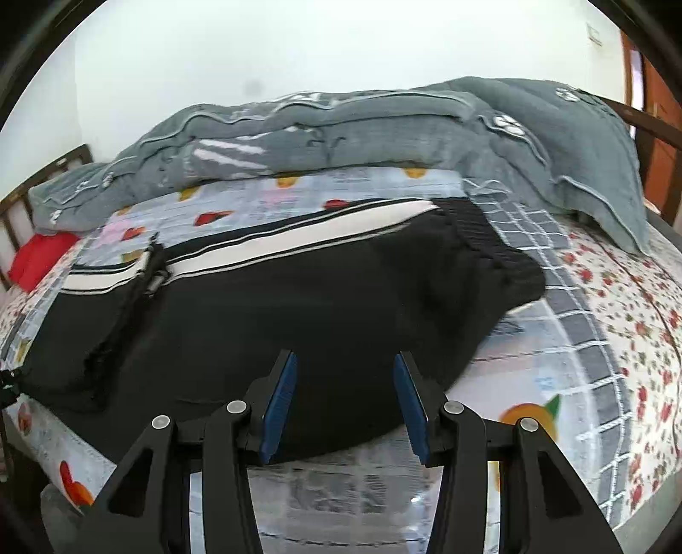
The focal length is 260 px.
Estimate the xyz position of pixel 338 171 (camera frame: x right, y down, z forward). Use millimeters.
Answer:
(-14, -227, 468)

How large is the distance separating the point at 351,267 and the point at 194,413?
0.563ft

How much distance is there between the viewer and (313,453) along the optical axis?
12.9 centimetres

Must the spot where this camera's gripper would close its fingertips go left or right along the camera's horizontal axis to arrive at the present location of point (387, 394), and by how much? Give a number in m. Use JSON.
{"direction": "right", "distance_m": 0.024}

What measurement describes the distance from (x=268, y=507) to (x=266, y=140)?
0.523 m

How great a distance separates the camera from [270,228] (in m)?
0.286

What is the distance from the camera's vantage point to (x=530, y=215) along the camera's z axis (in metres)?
0.329

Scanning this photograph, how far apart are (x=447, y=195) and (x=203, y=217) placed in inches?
17.14

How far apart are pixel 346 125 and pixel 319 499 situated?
1.639ft

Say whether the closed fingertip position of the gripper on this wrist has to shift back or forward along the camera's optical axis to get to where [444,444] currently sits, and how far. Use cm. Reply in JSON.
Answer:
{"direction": "back", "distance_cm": 6.5}

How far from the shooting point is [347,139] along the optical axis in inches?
16.08

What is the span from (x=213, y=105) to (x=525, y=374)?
0.735m

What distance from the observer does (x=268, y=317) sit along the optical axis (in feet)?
0.629

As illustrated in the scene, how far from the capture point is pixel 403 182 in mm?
432

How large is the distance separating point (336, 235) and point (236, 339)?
0.465ft

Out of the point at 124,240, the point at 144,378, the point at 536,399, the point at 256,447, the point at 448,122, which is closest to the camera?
the point at 256,447

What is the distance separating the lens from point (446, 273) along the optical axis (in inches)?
7.24

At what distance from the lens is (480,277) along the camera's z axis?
16.2 cm

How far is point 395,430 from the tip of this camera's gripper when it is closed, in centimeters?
5.5

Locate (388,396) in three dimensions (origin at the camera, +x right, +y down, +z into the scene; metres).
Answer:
(0.026, 0.064, 0.148)

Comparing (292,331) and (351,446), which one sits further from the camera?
(292,331)

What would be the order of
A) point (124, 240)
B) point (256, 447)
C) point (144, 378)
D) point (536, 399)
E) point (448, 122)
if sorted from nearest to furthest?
point (256, 447) → point (536, 399) → point (144, 378) → point (448, 122) → point (124, 240)

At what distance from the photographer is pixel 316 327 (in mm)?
181

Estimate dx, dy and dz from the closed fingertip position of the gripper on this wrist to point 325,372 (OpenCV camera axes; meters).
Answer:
(-0.014, 0.015, 0.030)

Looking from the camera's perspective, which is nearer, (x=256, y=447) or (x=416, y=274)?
(x=256, y=447)

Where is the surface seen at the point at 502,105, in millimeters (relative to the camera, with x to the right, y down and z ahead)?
(345, -408, 393)
